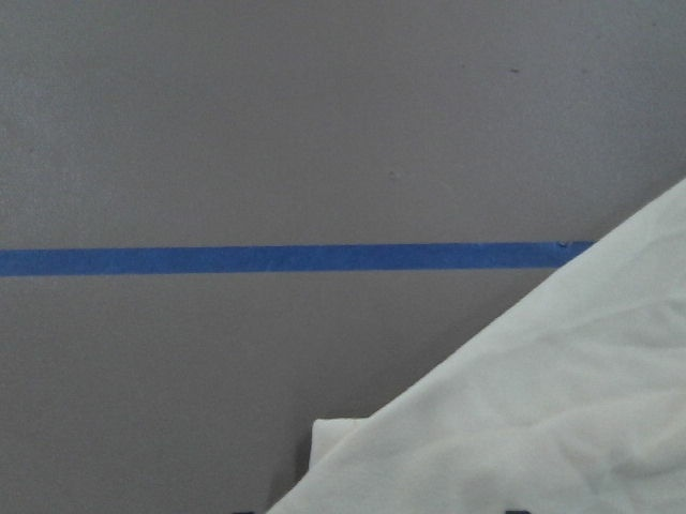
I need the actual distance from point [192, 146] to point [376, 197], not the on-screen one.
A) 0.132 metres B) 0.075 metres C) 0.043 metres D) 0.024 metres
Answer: B)
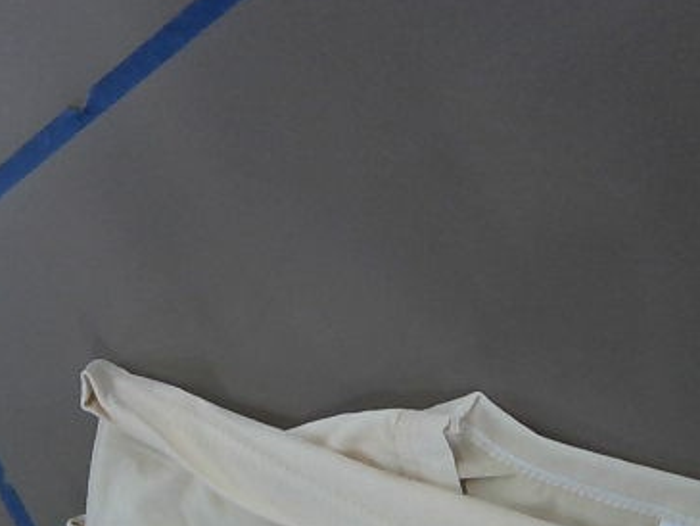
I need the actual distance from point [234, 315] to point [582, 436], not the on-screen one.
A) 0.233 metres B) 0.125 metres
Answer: B)
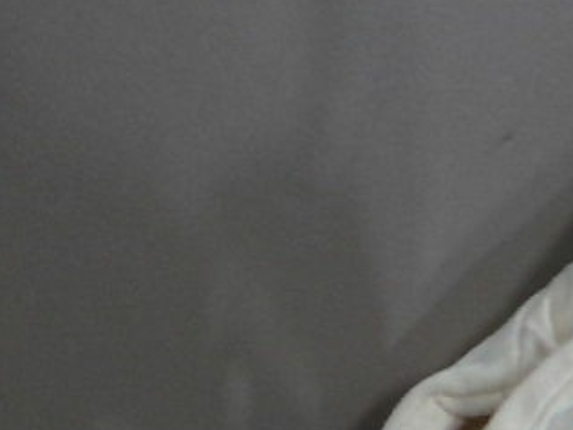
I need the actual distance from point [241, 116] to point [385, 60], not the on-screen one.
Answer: 0.029 metres.
